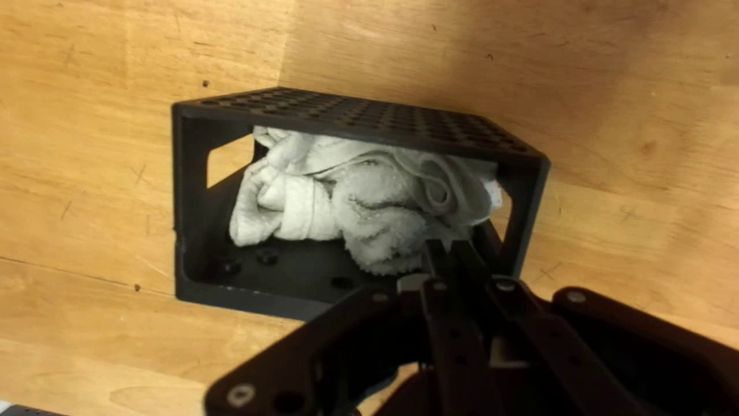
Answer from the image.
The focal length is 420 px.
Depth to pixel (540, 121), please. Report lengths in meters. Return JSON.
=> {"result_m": 0.267}
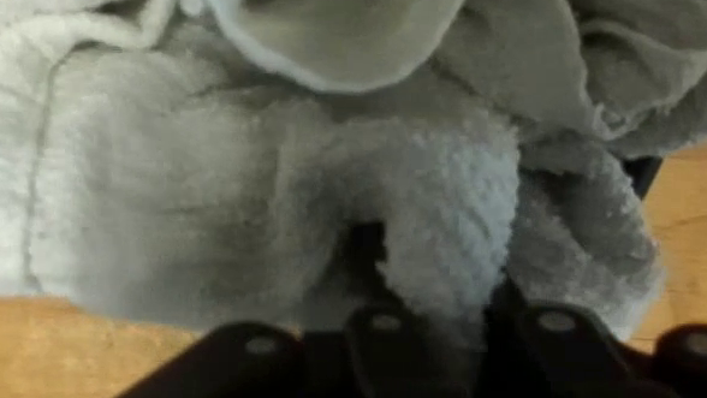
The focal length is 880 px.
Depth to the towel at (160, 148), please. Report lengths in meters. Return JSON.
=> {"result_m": 0.151}
